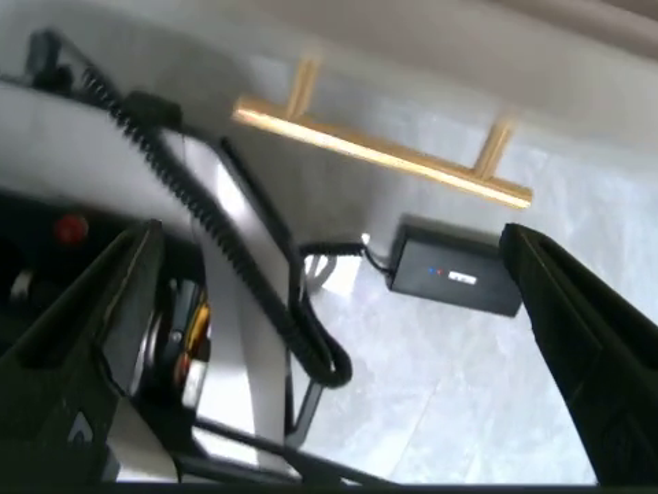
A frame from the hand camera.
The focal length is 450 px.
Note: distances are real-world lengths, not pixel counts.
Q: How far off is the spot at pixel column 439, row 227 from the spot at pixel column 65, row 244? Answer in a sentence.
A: The spot at pixel column 65, row 244 and the spot at pixel column 439, row 227 are 49.7 centimeters apart.
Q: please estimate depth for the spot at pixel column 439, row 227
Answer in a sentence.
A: Looking through the camera, the spot at pixel column 439, row 227 is about 68.4 centimeters away.
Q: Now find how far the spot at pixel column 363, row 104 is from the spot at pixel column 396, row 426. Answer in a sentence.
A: From the spot at pixel column 396, row 426 to the spot at pixel column 363, row 104 it is 57.7 centimeters.
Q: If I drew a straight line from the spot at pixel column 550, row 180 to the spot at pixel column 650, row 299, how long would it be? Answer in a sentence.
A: Measured point to point, the spot at pixel column 550, row 180 and the spot at pixel column 650, row 299 are 28.9 centimeters apart.
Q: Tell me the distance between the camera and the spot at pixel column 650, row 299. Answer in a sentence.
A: The z-distance from the camera to the spot at pixel column 650, row 299 is 76.0 centimeters.
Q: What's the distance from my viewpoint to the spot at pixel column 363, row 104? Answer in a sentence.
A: The estimated depth of the spot at pixel column 363, row 104 from the camera is 62.1 centimeters.
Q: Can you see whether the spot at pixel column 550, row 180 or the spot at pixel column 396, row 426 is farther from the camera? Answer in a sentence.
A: Between the spot at pixel column 550, row 180 and the spot at pixel column 396, row 426, the greater distance from the camera belongs to the spot at pixel column 396, row 426.
